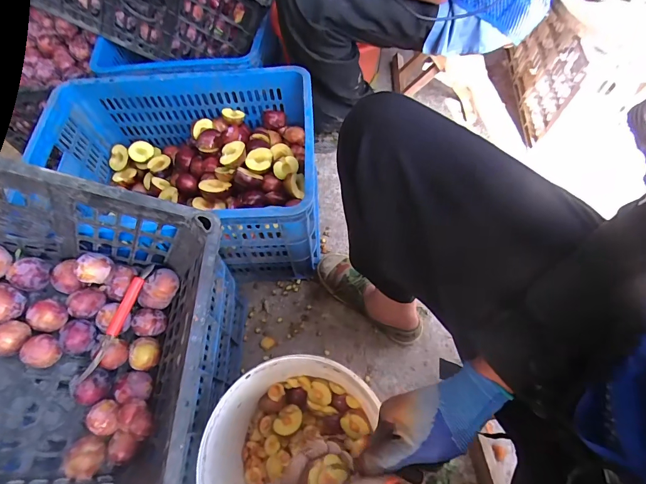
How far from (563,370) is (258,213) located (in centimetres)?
44.1

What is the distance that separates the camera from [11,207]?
0.44 meters

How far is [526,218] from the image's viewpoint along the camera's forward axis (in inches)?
14.52

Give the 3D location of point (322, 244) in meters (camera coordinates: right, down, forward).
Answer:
(-0.001, 0.007, 0.884)

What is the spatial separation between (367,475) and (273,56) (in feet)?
2.87

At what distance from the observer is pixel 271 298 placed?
0.82 metres

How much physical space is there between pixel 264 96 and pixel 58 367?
2.048ft

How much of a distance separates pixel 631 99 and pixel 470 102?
0.39 meters

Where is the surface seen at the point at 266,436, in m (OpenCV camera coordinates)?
(-0.099, 0.338, 0.621)

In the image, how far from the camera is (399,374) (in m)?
0.74

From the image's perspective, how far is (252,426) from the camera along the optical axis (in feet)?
2.13

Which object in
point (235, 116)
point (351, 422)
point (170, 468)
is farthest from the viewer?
point (235, 116)

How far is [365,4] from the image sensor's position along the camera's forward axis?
0.62m

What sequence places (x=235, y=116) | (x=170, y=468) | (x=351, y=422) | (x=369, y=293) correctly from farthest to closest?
1. (x=235, y=116)
2. (x=369, y=293)
3. (x=351, y=422)
4. (x=170, y=468)

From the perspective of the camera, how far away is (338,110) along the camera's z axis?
0.90 meters

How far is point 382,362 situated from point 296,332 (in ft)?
0.64

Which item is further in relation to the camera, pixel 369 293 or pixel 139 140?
pixel 139 140

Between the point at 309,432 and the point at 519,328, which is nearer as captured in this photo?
the point at 519,328

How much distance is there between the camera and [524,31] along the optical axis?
76.8 centimetres

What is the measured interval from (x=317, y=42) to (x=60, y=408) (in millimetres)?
733

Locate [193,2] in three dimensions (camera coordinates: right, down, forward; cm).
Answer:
(-26.2, -48.4, 72.1)

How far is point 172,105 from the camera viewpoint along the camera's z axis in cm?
77.9

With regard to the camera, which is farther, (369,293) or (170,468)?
(369,293)
